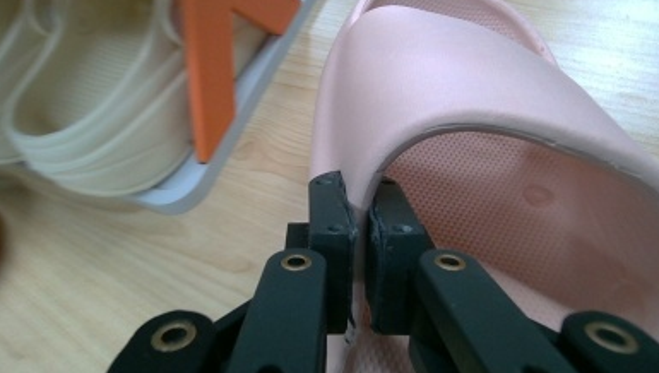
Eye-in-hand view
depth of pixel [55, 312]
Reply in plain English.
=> 197 millimetres or so.
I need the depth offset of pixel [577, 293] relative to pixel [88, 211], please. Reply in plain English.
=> About -112 millimetres.
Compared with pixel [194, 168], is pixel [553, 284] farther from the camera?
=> nope
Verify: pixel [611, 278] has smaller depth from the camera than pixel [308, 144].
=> yep
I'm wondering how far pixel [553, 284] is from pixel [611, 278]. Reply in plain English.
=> Approximately 16 millimetres.
